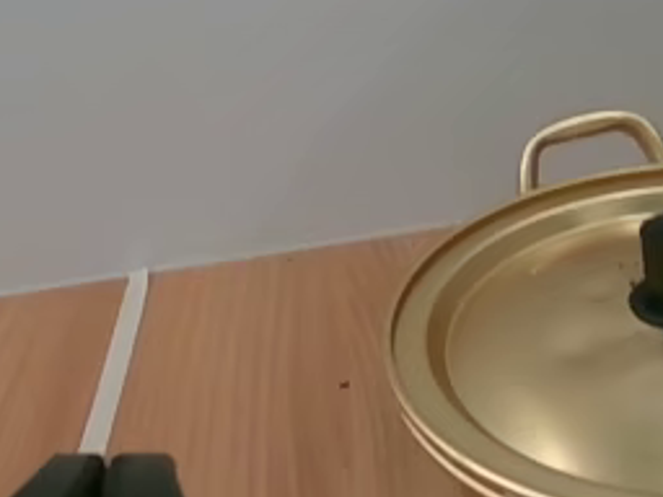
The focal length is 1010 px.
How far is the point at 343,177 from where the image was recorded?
0.500 metres

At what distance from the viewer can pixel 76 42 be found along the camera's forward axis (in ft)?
1.509

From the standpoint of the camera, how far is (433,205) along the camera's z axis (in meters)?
0.509

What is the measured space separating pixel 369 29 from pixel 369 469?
20.2 centimetres

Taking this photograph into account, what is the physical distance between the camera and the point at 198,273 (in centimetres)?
51.8

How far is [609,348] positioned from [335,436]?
5.31 inches

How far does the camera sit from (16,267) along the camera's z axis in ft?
1.716

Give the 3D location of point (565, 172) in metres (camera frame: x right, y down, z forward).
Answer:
(0.112, -0.037, 0.505)

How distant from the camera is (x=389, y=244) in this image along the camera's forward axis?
1.667 feet

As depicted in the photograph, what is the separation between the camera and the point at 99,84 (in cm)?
47.0

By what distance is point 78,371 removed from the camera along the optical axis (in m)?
0.458

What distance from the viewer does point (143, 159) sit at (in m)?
0.492

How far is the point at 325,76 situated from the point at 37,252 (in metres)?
0.177

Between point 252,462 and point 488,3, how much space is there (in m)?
0.227

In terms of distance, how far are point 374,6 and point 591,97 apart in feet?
0.364

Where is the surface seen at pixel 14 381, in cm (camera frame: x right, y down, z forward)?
(-14.8, 6.2, 45.8)

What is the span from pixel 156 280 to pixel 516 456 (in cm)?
29.3

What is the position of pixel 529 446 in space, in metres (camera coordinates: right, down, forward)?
(0.050, 0.051, 0.264)
